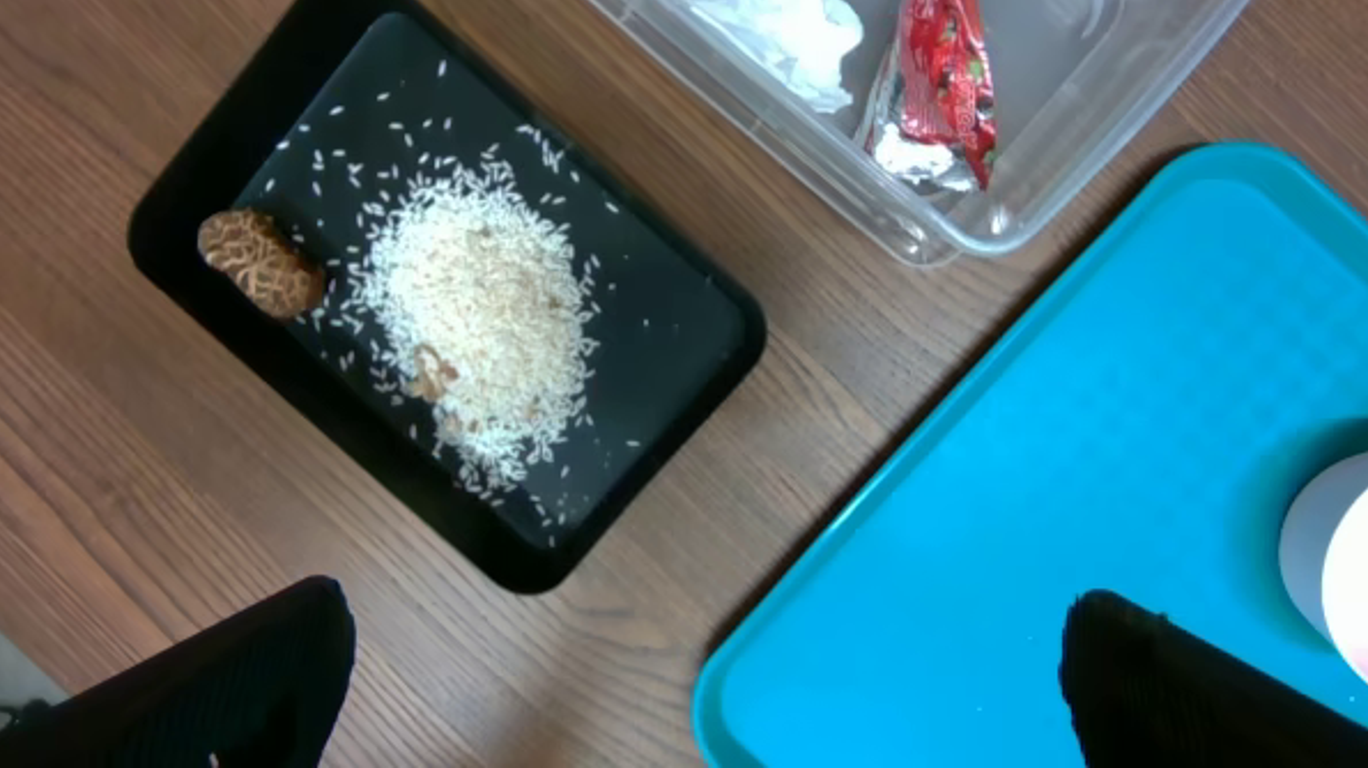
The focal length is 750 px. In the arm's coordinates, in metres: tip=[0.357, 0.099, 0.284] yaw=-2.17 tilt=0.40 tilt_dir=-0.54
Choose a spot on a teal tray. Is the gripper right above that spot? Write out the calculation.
Teal tray: pixel (1222, 357)
Spot straight below the gripper: (723, 390)
Gap right in the picture ~ 0.250 m
Gap up in the picture ~ 0.018 m
Picture right, in the arm's axes = (cos(yaw), sin(yaw)) = (cos(-2.17), sin(-2.17)) = (-0.564, -0.826)
Picture up, in the arm's axes = (-sin(yaw), cos(yaw)) = (0.826, -0.564)
Move = gap right * picture right + gap up * picture up = 0.250 * (-0.564, -0.826) + 0.018 * (0.826, -0.564) = (-0.126, -0.217) m
Goal = tip + move = (0.357, 0.099) + (-0.126, -0.217) = (0.231, -0.118) m
Length of the move = sqrt((-0.126)**2 + (-0.217)**2) = 0.251 m
Lined up (within 0.02 m)? 0.251 >= 0.02, so no
